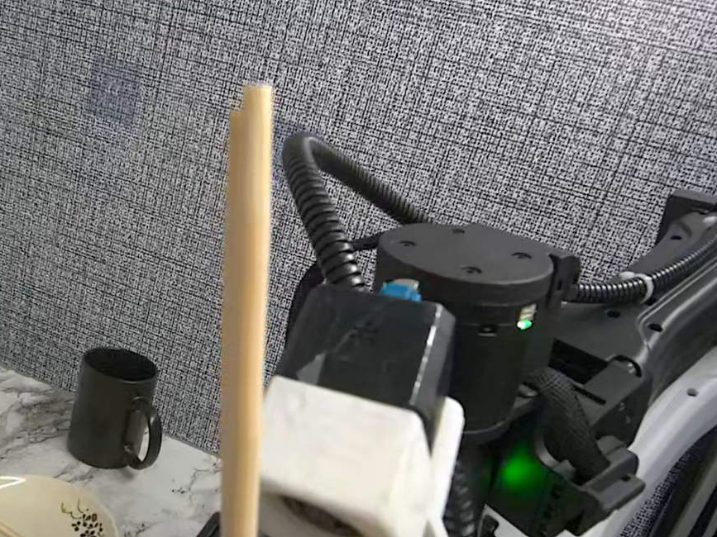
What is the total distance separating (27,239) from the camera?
0.67m

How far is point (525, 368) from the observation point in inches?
8.24

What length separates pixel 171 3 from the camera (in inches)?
24.83

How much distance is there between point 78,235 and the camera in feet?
2.19

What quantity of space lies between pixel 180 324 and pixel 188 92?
26.4 centimetres

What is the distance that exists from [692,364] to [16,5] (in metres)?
0.75

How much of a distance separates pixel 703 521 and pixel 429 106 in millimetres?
483

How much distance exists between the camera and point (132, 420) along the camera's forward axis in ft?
1.68

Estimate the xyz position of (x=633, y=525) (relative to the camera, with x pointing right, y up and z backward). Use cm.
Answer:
(28.5, -26.5, -67.7)

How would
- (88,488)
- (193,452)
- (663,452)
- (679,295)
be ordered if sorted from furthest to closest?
(193,452), (88,488), (663,452), (679,295)

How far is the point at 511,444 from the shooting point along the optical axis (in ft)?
0.81

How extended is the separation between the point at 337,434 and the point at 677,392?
0.34 m

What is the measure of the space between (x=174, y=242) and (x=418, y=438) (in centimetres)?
61.8

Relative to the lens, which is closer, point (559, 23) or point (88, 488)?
point (88, 488)

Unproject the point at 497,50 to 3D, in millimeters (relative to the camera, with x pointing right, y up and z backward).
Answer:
(128, 203, -631)

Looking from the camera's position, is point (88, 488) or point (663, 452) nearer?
point (663, 452)

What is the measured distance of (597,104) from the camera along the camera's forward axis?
2.084 feet

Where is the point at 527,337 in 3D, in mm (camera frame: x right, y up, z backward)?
(51, -22, -198)

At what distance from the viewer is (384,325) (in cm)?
10.5

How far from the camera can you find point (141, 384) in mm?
508

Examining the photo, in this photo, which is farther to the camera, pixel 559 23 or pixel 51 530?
pixel 559 23

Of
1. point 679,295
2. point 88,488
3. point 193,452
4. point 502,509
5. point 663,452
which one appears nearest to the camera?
point 502,509

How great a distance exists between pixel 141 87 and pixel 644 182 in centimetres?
54.6
